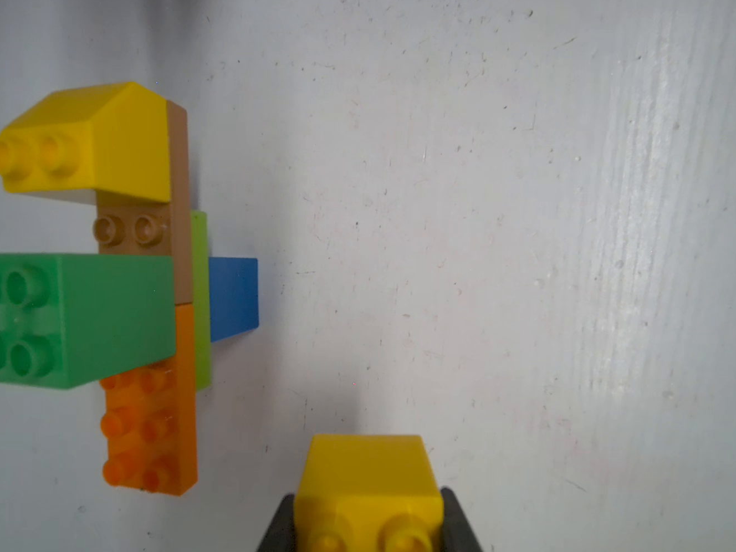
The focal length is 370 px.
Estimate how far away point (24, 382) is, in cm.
9.3
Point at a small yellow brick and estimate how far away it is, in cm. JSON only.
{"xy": [369, 490], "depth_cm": 8.0}
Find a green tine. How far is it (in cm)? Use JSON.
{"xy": [103, 316], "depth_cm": 10.2}
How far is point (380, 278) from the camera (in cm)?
16.7
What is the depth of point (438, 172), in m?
0.158
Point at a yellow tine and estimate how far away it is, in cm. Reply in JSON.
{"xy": [117, 138], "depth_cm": 10.3}
